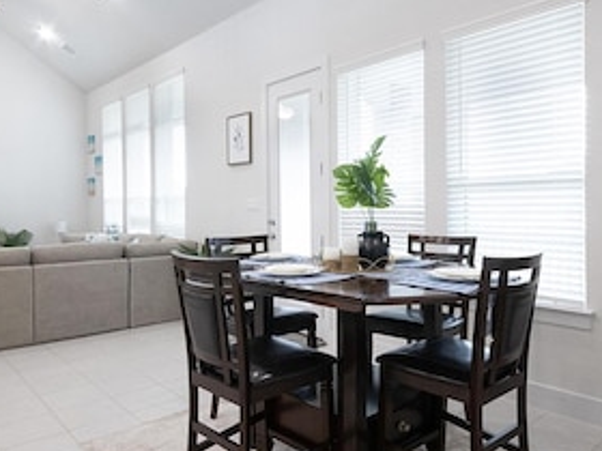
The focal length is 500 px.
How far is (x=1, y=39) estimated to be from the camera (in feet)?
25.8

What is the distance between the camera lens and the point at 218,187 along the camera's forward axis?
560 cm

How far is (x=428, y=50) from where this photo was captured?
337cm

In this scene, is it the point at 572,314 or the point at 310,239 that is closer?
the point at 572,314

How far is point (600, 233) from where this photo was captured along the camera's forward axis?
2.59 m

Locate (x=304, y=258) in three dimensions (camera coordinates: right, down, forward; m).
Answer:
(0.03, 0.19, 2.99)

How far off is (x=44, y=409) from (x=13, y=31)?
6856 millimetres

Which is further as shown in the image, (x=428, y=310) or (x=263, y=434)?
(x=428, y=310)

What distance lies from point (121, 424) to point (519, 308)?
2223 mm

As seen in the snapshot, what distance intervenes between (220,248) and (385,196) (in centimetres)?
132

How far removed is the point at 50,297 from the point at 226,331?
324cm

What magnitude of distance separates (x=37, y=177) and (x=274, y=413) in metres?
7.57

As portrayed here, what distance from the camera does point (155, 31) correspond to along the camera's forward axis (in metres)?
6.01

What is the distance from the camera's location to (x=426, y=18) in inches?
133

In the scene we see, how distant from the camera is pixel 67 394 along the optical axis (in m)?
3.31

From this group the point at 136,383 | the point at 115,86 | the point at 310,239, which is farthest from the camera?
the point at 115,86

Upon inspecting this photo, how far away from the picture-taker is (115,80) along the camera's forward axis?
7.81 meters

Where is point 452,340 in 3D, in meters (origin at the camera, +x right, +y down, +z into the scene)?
(0.65, 0.49, 2.12)

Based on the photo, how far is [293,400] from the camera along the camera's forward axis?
7.02 feet

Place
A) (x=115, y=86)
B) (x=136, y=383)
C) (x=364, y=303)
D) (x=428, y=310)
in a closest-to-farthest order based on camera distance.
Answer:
(x=364, y=303) → (x=428, y=310) → (x=136, y=383) → (x=115, y=86)

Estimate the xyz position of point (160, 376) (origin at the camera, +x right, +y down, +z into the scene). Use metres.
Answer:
(-0.98, 1.07, 3.60)

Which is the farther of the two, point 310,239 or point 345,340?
point 310,239

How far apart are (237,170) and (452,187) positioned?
2623 millimetres
